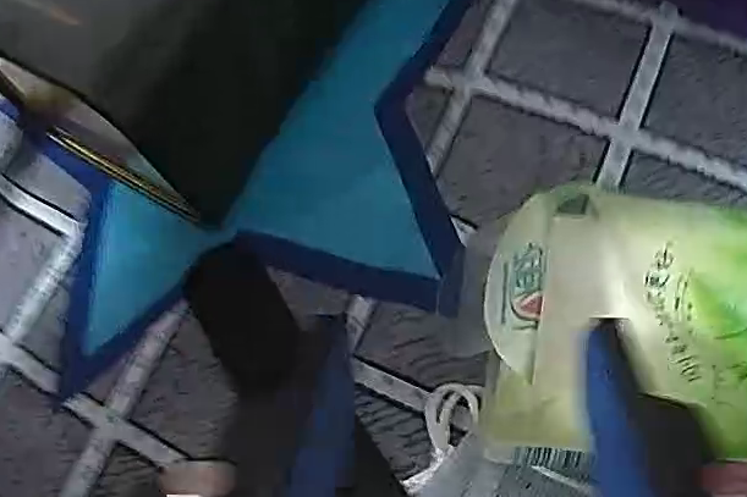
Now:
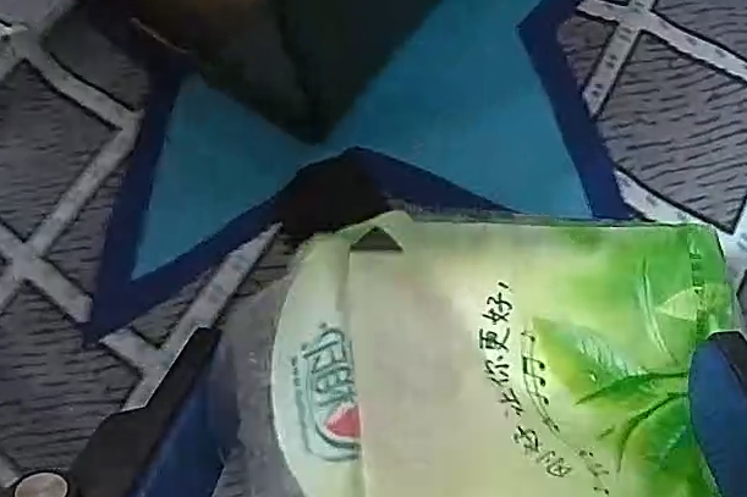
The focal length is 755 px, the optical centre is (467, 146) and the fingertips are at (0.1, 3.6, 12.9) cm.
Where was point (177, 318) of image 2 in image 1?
[117, 381]
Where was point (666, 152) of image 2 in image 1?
[499, 197]
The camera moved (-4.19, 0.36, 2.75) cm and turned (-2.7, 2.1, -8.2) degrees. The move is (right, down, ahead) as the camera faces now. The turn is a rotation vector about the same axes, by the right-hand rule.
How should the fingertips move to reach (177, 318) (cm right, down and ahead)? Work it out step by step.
In image 1: (117, 381)
Lens distortion: too large to triangulate
Estimated depth ≈ 13.5 cm
Right of the camera ≈ -5.6 cm
Down from the camera ≈ 3.3 cm
Offset = (right, down, depth) - fingertips = (-5.6, 3.3, 13.5) - (0.1, 3.6, 12.9) = (-5.7, -0.3, 0.6) cm
Between the fingers? no
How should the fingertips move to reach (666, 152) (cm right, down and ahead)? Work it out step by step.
In image 1: (499, 197)
Lens distortion: small
With the camera's turn undone = (499, 197) rotated by (2.7, -2.1, 8.2) degrees = (466, 163)
Shift in x = 466 - 666 = -200 px
Pixels from centre = 466 - 467 = -1 px
Depth = (focal length × move right - pixels from centre × move ahead) / shift = (755 × (-4.19) - (-1) × 2.75) / (-200) = (-3163.45 - (-2.75)) / (-200) = -3160.7 / (-200) = 15.8 cm
Right of the camera = (x - centre x) × depth / focal length = (666 - 467) × 15.8 / 755 = 4.2 cm
Down from the camera = (y - centre y) × depth / focal length = (152 - 146) × 15.8 / 755 = 0.1 cm
Offset = (right, down, depth) - fingertips = (4.2, 0.1, 15.8) - (0.1, 3.6, 12.9) = (4.1, -3.5, 2.9) cm
Between the fingers? no
